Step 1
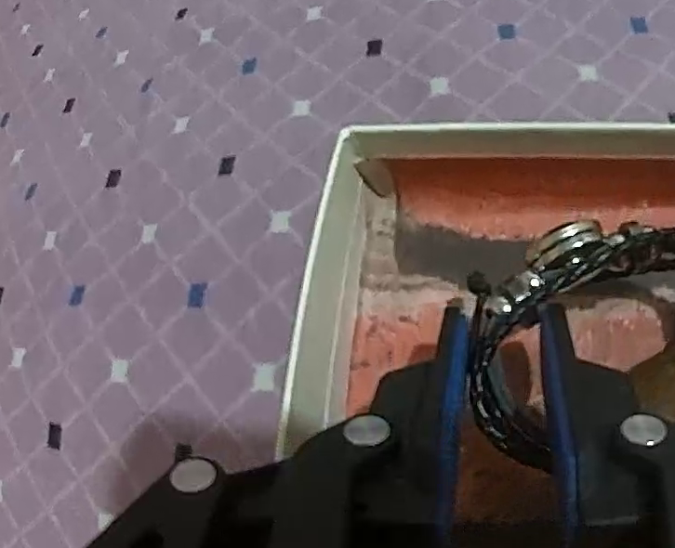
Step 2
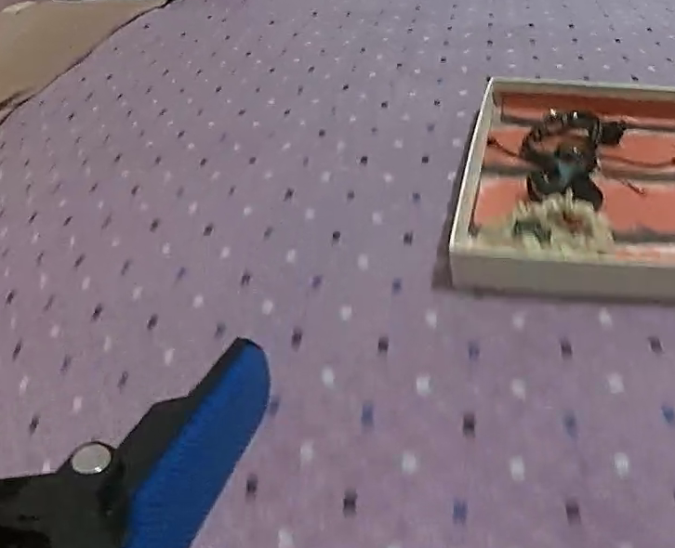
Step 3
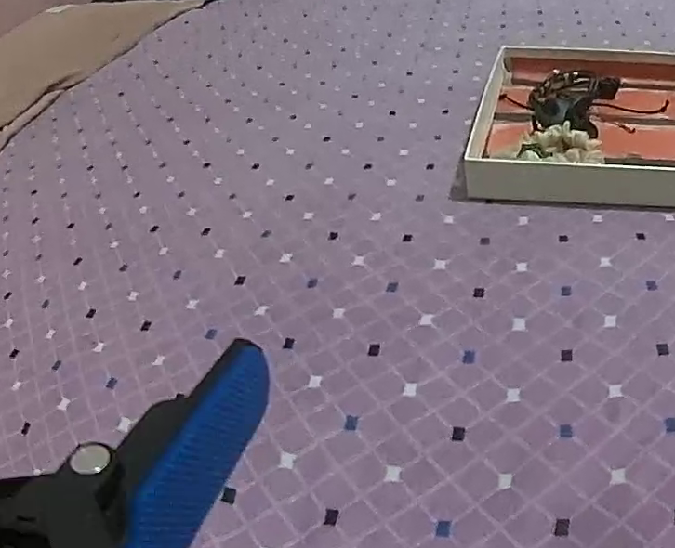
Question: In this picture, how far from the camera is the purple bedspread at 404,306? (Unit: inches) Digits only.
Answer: 13.8

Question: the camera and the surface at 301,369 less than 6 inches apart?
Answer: No

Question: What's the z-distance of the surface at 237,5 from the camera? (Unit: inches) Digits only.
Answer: 41.3

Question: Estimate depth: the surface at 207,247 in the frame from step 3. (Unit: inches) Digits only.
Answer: 17.2

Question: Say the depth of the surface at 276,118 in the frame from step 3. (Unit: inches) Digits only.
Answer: 23.8

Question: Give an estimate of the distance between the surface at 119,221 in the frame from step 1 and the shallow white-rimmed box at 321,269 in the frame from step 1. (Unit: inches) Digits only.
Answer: 4.3

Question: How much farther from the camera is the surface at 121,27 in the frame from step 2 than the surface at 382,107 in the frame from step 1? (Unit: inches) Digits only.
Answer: 29.1

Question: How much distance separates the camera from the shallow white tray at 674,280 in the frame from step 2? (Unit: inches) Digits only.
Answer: 12.0

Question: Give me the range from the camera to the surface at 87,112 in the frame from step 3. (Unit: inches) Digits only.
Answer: 29.5

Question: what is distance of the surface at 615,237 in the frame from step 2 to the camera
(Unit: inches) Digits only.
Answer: 14.6

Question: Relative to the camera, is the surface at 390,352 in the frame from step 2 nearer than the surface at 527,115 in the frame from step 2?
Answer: Yes

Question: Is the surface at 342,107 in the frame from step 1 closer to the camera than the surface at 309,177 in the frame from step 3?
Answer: Yes

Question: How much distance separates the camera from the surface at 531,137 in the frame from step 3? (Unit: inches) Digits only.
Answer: 17.1

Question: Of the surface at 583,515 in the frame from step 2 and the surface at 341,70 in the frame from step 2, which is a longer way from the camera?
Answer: surface at 341,70 in the frame from step 2

